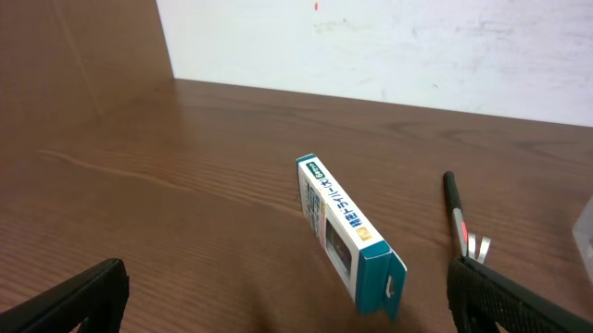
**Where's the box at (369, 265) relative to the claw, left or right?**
right

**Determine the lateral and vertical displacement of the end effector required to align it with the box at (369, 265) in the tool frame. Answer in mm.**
right 50, then down 80

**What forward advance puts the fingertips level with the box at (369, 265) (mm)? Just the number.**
86

